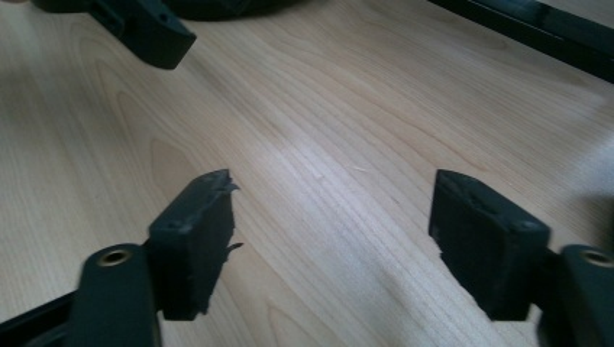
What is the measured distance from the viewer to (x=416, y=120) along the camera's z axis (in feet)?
0.62

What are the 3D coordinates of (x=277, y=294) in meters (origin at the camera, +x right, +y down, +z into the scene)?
(-0.013, 0.056, 0.144)

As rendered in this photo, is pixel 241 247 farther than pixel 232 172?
No

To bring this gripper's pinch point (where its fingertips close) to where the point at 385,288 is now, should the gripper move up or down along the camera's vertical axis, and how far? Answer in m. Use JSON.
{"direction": "down", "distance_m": 0.045}

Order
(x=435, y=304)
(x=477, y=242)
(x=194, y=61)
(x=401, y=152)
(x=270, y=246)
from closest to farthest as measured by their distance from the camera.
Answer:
1. (x=477, y=242)
2. (x=435, y=304)
3. (x=270, y=246)
4. (x=401, y=152)
5. (x=194, y=61)

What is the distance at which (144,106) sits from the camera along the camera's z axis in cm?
21.6

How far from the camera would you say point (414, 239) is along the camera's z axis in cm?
15.1

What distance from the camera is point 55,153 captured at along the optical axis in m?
0.20

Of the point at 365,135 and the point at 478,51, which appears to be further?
the point at 478,51

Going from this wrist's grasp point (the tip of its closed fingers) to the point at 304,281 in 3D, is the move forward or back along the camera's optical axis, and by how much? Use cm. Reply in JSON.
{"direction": "forward", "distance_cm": 3.4}

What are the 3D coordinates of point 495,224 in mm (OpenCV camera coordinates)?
(42, 11, 69)

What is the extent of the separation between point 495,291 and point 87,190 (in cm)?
20.7

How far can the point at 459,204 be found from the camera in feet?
0.27

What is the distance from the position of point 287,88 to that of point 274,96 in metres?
0.01

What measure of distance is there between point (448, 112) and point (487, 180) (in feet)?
0.16

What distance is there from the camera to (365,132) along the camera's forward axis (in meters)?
0.19

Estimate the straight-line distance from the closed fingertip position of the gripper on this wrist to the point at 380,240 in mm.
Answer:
55

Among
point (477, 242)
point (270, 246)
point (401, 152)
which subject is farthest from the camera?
point (401, 152)

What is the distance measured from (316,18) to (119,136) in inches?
6.69

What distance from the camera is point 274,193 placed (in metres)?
0.17

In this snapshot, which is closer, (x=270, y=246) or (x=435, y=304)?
(x=435, y=304)

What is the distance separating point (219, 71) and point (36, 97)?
5.45 inches

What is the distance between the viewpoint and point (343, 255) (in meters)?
0.15

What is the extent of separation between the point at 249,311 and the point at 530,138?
0.574 feet

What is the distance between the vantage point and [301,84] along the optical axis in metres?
0.21

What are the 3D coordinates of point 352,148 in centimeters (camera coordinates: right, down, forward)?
(2.7, -1.4, 18.2)

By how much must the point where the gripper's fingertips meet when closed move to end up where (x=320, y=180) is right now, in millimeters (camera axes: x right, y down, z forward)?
(-1, -3, 61)
